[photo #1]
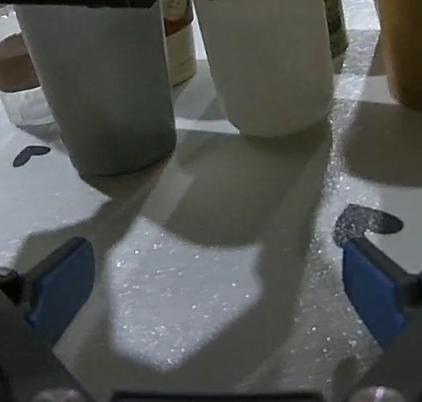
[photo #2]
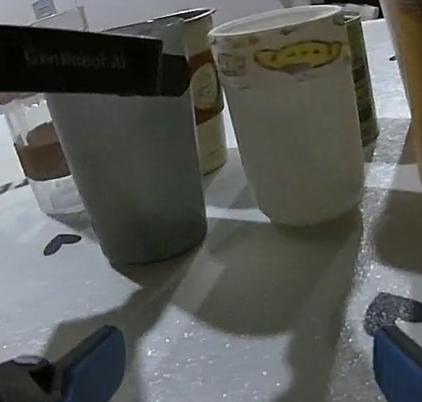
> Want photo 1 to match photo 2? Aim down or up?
up
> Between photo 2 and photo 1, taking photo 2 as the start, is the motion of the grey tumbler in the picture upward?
yes
